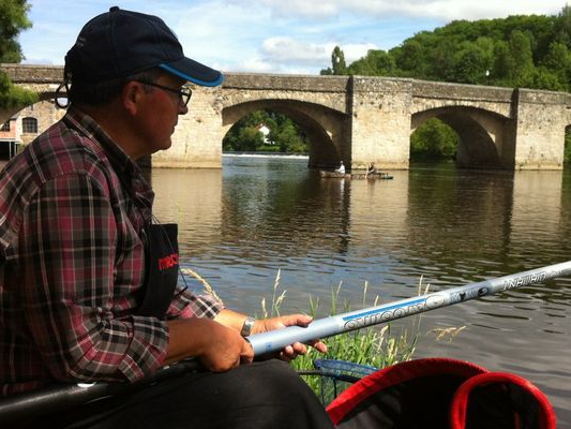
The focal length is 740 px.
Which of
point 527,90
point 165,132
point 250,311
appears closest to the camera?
point 165,132

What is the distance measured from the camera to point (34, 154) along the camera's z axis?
5.24 feet

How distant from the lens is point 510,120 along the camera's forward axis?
131 feet

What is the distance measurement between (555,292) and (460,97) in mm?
30663

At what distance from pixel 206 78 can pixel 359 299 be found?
593cm

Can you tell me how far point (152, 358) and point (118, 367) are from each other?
0.08m

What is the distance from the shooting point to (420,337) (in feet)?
20.0

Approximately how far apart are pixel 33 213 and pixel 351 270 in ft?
25.4

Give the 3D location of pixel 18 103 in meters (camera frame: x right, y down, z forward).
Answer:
(-4.63, -1.92, 12.85)

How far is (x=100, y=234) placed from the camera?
1.55 m

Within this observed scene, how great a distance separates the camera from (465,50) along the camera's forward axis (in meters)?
78.1

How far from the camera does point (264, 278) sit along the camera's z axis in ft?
27.8

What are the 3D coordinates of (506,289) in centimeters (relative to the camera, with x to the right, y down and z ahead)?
(80, 27, 268)

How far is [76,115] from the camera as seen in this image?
1.76 meters

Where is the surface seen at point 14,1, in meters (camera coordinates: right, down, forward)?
(-4.82, -3.78, 13.16)

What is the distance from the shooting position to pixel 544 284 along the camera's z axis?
27.5 feet

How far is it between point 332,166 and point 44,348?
36.9 metres

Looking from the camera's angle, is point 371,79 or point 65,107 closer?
point 65,107

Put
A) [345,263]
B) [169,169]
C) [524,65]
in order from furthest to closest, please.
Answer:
[524,65] > [169,169] > [345,263]

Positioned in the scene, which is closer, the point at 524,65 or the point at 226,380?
the point at 226,380

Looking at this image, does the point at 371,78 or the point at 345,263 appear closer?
the point at 345,263

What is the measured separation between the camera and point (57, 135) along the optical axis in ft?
5.46

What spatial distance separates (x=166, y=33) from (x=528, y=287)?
23.7ft
